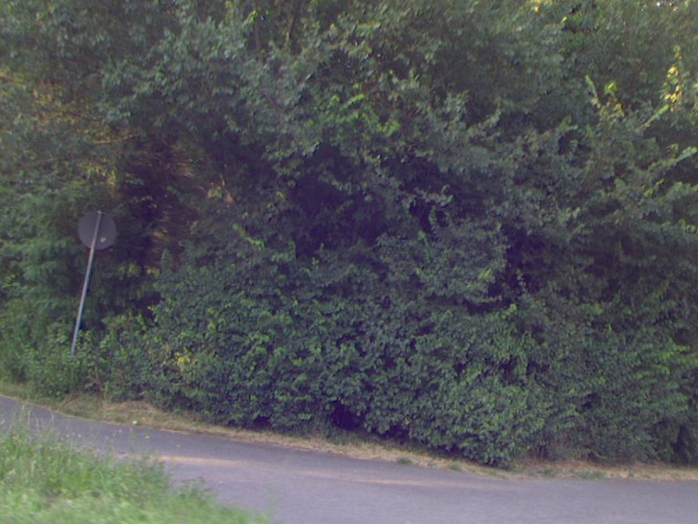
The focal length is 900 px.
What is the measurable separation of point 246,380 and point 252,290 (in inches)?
54.5

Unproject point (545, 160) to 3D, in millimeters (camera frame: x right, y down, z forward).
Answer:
(2809, -1376, 13034)

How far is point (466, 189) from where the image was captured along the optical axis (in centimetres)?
1290

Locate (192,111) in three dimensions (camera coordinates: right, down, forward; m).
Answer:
(-1.91, -1.75, 11.05)

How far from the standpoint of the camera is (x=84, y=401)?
13579mm

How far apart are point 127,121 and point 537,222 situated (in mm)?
5355

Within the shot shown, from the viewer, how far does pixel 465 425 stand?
12.1 m

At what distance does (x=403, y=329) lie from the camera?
12.3 m

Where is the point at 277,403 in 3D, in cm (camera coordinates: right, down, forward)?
(-102, 195, 1271)

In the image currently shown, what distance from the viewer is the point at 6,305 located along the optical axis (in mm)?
16308

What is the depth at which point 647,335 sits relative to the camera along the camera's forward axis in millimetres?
14629

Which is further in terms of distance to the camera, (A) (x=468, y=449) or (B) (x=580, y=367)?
(B) (x=580, y=367)

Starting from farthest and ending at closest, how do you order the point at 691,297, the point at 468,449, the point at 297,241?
the point at 691,297, the point at 297,241, the point at 468,449

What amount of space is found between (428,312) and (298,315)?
179cm

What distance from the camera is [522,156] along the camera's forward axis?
11.9 metres

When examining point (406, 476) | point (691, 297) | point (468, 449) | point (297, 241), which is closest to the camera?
point (406, 476)

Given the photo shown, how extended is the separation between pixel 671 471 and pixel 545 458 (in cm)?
510

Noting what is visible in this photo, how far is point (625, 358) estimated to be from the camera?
13972mm

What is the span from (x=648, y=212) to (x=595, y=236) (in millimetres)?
1073

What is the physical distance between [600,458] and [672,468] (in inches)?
177

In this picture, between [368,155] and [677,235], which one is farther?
[677,235]

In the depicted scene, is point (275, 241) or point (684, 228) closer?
point (684, 228)

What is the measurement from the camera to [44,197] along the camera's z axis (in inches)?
615
